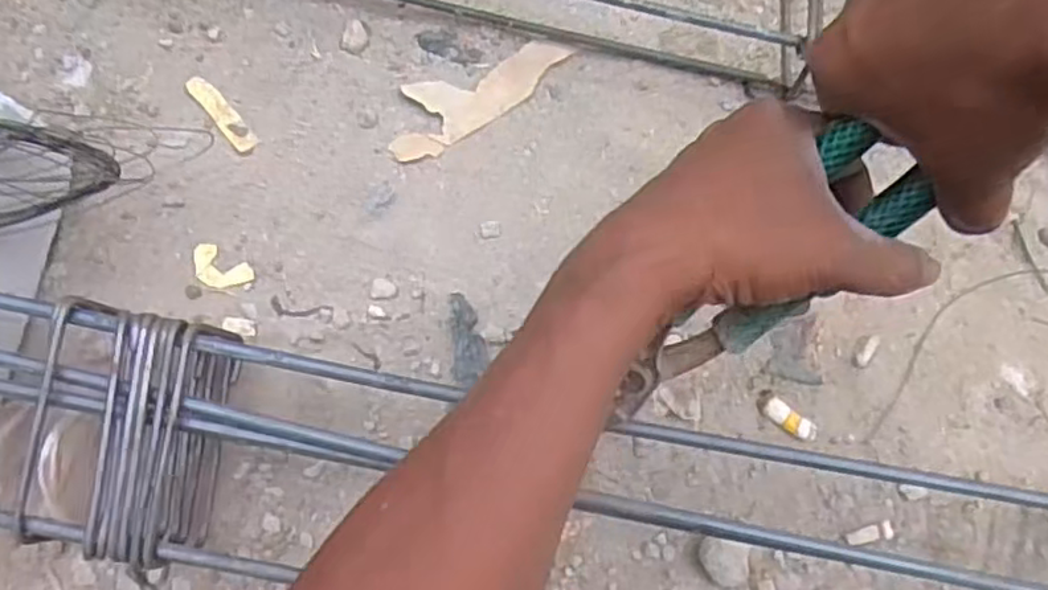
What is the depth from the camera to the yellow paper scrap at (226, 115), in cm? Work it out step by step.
Edges: (191, 77), (252, 151)
Real size parallel to the image plane ~ 6.1 cm
Apparent size = sqrt((252 - 191)**2 + (151 - 77)**2) = 96 px
Focal length ~ 800 px
Depth = focal length * real size / apparent size = 800 * 6.1 / 96 = 50.8 cm
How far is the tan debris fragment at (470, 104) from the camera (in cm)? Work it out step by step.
Edges: (391, 154), (574, 51)
Real size parallel to the image plane ~ 13.5 cm
Apparent size = sqrt((574 - 391)**2 + (154 - 51)**2) = 210 px
Depth = focal length * real size / apparent size = 800 * 13.5 / 210 = 51.4 cm
